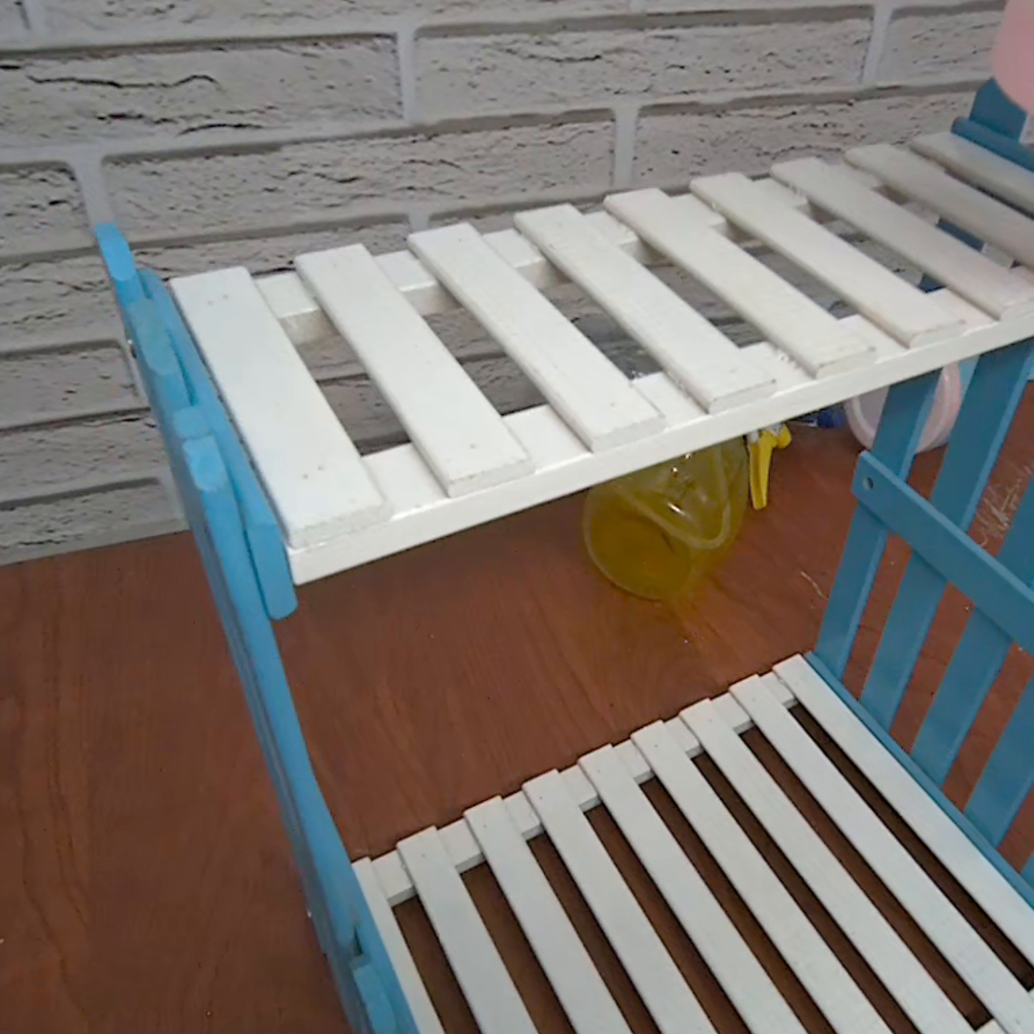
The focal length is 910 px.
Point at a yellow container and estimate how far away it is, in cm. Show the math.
Position in the image: (663, 517)
Opposite edges: (590, 557), (747, 504)
Size in pixels = √((747 − 590)² + (557 − 504)²) = 166 px
Physical size ≈ 10.1 cm
Distance from the camera = focal length × physical size / size in pixels = 910 × 10.1 / 166 = 55.4 cm
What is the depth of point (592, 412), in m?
0.195
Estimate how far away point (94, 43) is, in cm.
44.2
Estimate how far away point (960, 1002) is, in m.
0.397
